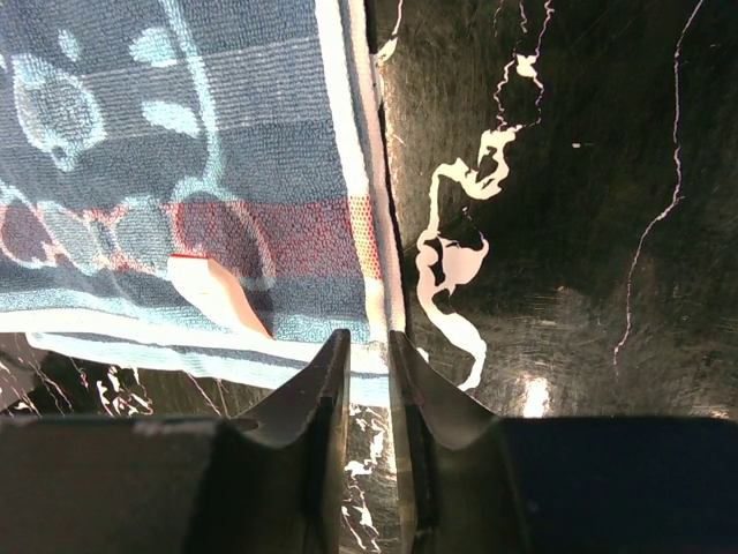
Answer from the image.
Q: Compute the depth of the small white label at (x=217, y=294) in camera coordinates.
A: 16.4 centimeters
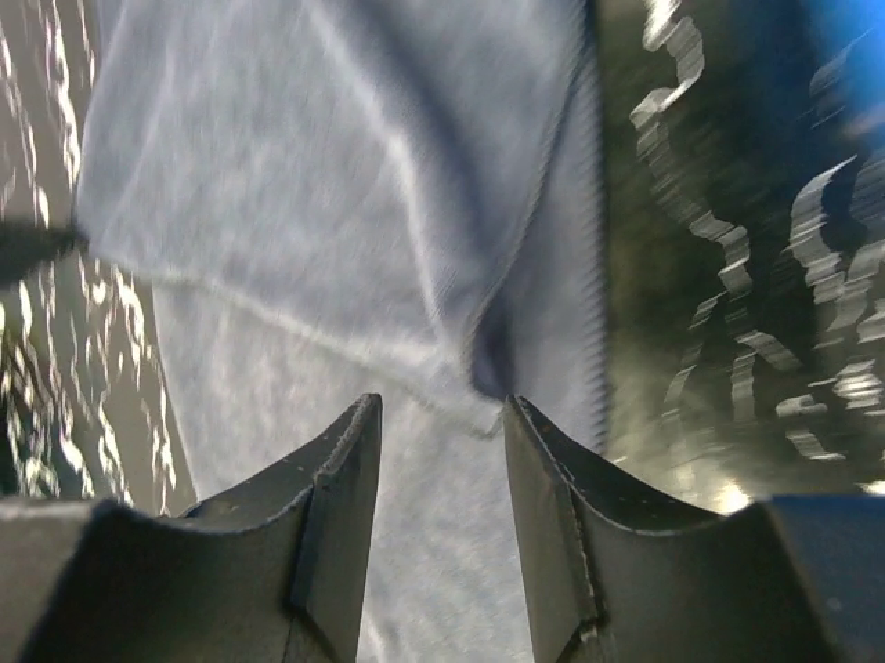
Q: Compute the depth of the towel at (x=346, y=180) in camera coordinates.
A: 24.5 centimeters
